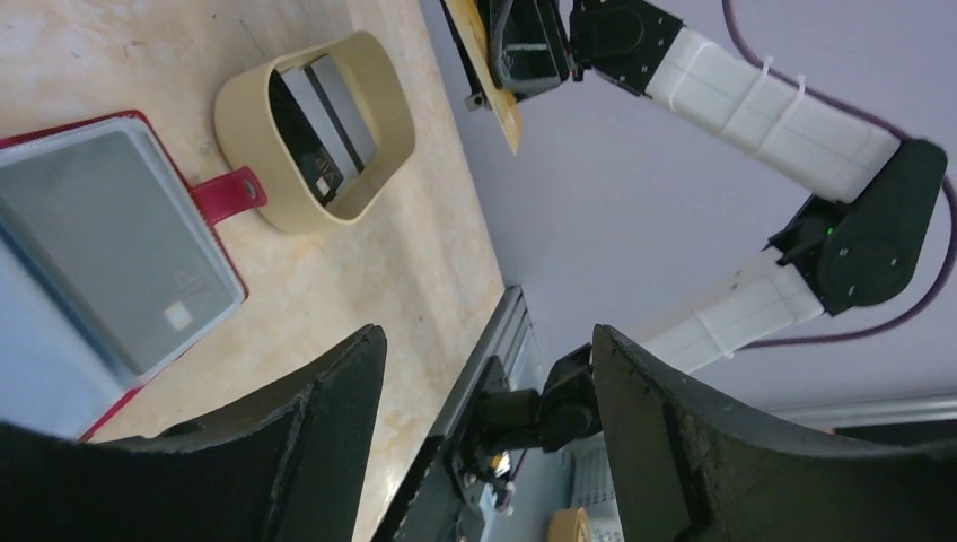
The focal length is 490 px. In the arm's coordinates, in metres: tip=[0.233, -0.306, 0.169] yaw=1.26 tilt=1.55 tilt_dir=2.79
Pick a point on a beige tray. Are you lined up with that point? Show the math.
Beige tray: pixel (247, 134)
Going straight down, the gripper lands at: (136, 412)
Gap right in the picture ≈ -0.025 m (measured in the arm's xy plane; from this camera angle, the point appears right of the landing spot)
Gap up in the picture ≈ 0.140 m
Picture right, in the arm's axes = (cos(yaw), sin(yaw)) = (cos(1.26), sin(1.26)) = (0.306, 0.952)
Picture up, in the arm's axes = (-sin(yaw), cos(yaw)) = (-0.952, 0.306)
Move = gap right * picture right + gap up * picture up = -0.025 * (0.306, 0.952) + 0.140 * (-0.952, 0.306) = (-0.141, 0.019) m
Goal = tip + move = (0.233, -0.306) + (-0.141, 0.019) = (0.092, -0.287) m
Distance to move = sqrt((-0.141)^2 + 0.019^2) = 0.142 m
Lined up (within 0.02 m)? 0.142 >= 0.02, so no
